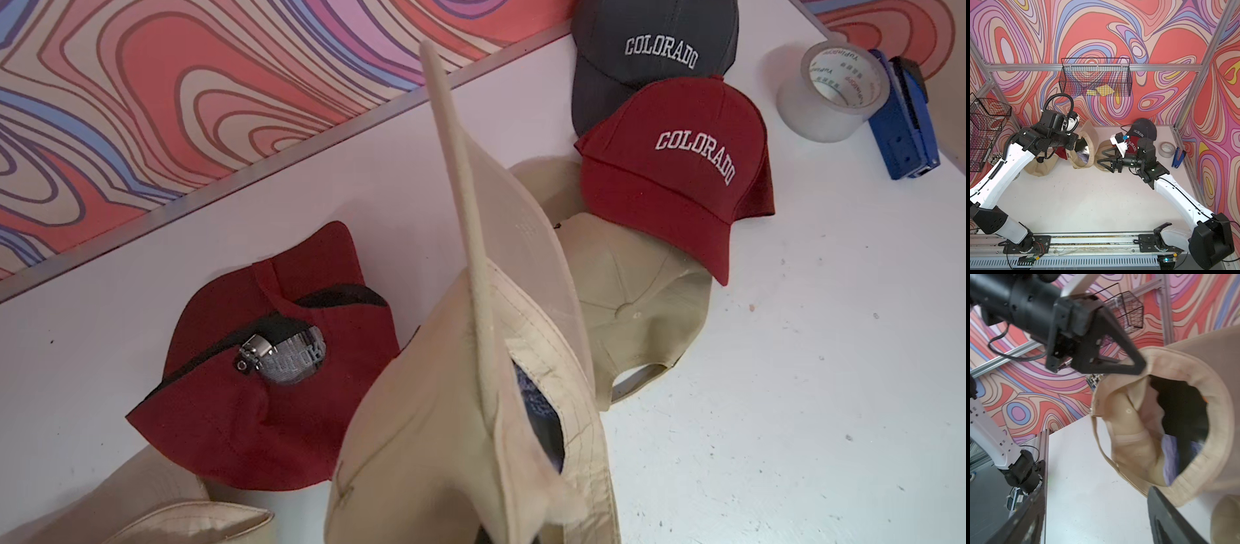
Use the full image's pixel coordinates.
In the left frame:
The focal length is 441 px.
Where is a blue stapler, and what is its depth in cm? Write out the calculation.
Position in the image: (901, 112)
Edges: (887, 58), (913, 177)
Apparent size = √((913 - 887)² + (177 - 58)²) = 122 px
Real size ≈ 13.9 cm
Distance from the camera = focal length · real size / apparent size = 441 · 13.9 / 122 = 50.2 cm
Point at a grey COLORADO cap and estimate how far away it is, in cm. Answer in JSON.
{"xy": [656, 24], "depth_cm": 46.2}
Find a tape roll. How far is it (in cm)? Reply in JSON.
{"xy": [825, 92], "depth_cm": 50.4}
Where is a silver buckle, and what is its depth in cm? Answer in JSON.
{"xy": [253, 348], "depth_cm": 37.4}
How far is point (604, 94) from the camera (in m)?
0.507
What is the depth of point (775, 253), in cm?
46.9
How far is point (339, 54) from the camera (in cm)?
47.0
